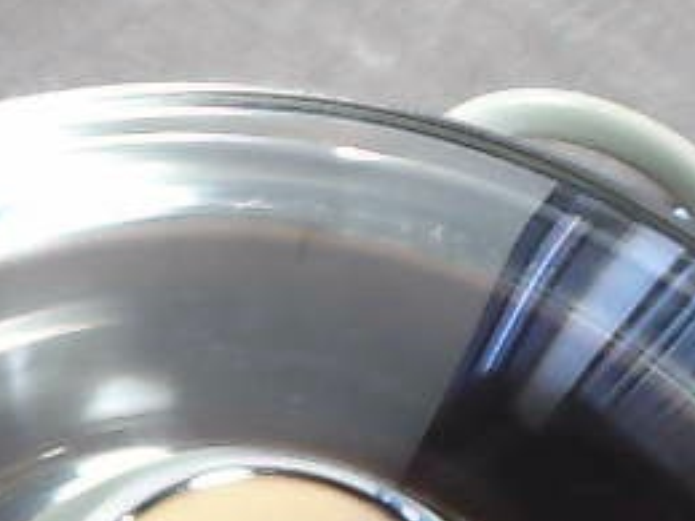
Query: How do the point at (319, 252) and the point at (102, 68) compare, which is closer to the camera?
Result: The point at (319, 252)
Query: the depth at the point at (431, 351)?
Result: 0.213 meters
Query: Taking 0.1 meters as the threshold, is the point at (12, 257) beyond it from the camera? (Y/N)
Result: Y
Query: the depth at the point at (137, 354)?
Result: 0.208 meters
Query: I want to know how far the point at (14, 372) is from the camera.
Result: 0.201 meters
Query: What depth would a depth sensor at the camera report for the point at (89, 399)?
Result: 0.207 meters
